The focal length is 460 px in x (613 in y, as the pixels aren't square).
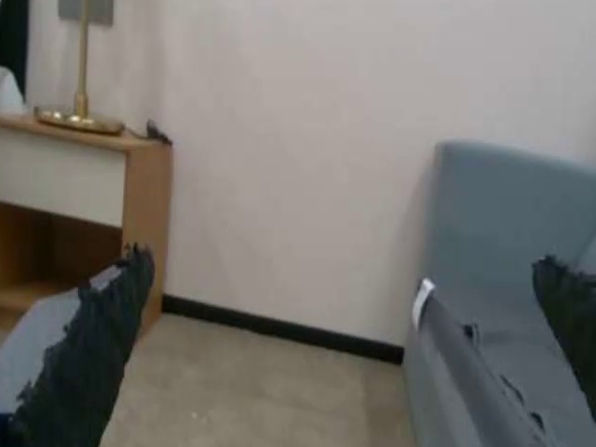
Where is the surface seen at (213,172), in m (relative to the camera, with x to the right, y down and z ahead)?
(-0.273, -0.122, 1.503)

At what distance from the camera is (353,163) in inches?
57.64

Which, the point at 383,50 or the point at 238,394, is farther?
the point at 383,50

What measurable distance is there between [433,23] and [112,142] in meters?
0.957

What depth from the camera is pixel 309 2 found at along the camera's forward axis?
1.432m

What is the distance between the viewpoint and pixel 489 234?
128.4cm

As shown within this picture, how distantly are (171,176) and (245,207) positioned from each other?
0.250 metres

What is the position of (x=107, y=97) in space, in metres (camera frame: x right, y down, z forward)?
(-0.616, -0.305, 1.509)

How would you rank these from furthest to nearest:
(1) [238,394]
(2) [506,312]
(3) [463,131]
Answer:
(3) [463,131]
(1) [238,394]
(2) [506,312]

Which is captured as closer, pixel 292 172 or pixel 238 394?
pixel 238 394

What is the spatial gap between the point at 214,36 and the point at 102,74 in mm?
379

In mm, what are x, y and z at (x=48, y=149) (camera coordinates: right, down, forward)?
(-632, -138, 1173)

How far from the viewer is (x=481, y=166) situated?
4.242 feet

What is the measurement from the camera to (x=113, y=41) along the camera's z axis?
1495 mm

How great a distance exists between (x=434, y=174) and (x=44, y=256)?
124.3cm

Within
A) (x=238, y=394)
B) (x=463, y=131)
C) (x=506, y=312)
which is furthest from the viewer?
(x=463, y=131)

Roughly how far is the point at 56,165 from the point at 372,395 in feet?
3.196

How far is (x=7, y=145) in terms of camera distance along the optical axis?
118.1 cm

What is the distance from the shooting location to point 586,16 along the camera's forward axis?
4.457 ft

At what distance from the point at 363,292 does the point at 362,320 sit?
0.238 ft

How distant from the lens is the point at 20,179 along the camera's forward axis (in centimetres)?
118.9

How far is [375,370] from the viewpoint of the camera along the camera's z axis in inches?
56.80
